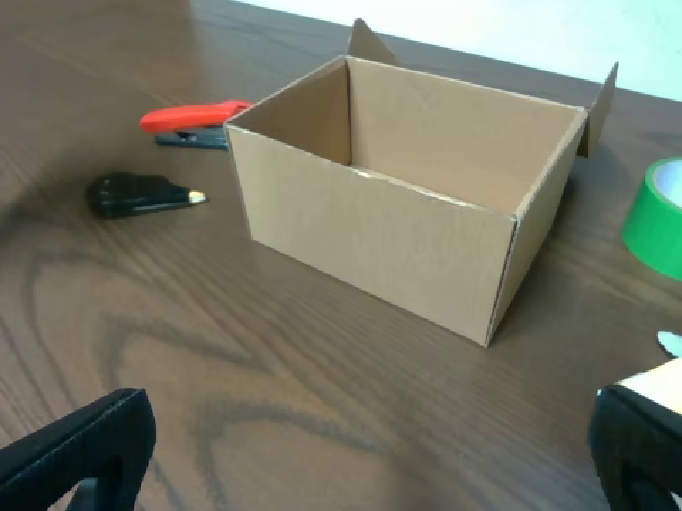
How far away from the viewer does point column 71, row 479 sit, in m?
Somewhere near 0.075 metres.
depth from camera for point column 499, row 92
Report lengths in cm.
About 30.9 centimetres.
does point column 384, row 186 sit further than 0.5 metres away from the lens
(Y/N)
N
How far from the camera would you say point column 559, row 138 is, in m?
Depth: 0.304 metres.
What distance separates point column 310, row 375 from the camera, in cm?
Depth: 27.0 centimetres.
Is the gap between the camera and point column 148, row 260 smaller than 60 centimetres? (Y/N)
Y
